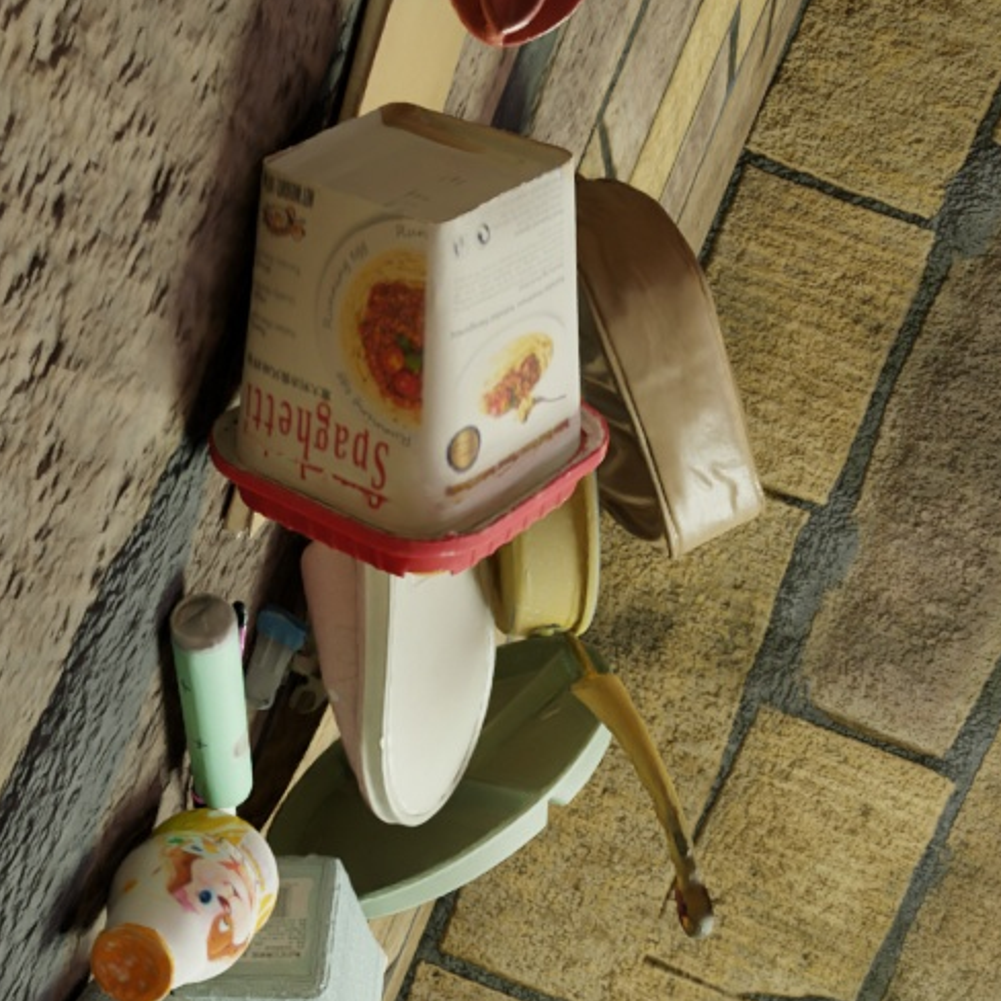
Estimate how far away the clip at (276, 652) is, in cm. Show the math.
Endpoints: (278, 607), (265, 710)
Physical size: about 4.8 cm
Size in pixels = sqrt((278 - 265)^2 + (710 - 607)^2) = 104 px
Focal length: about 1880 px
Distance = focal length * physical size / size in pixels = 1880 * 4.8 / 104 = 86.8 cm
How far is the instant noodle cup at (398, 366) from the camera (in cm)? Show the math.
Endpoints: (398, 102), (398, 572)
Physical size: about 15.8 cm
Size in pixels = 572 - 102 = 470 px
Distance = focal length * physical size / size in pixels = 1880 * 15.8 / 470 = 63.2 cm
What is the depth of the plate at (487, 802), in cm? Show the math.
Endpoints: (270, 846), (580, 668)
Physical size: about 20.2 cm
Size in pixels = sqrt((580 - 270)^2 + (846 - 668)^2) = 357 px
Distance = focal length * physical size / size in pixels = 1880 * 20.2 / 357 = 106.4 cm
